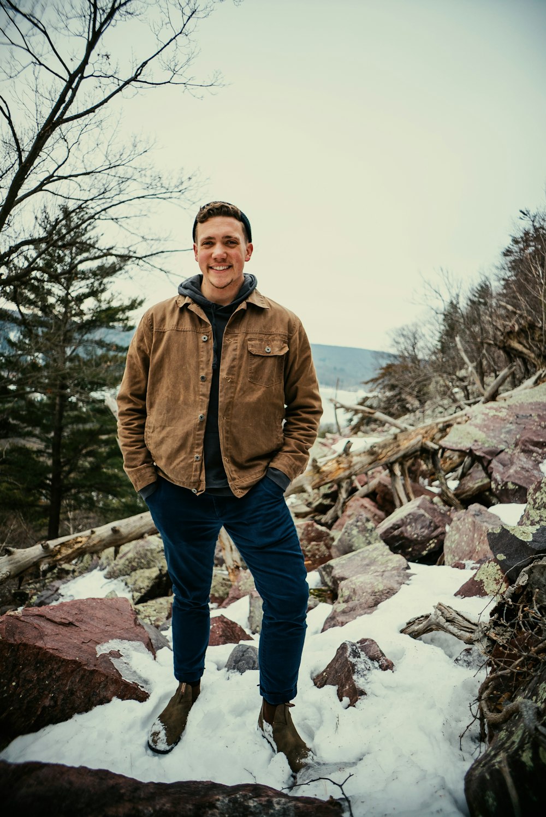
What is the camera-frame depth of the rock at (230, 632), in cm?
333.8
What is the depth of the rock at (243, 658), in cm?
272.5
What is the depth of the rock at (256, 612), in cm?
378.1
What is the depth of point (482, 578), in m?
2.98
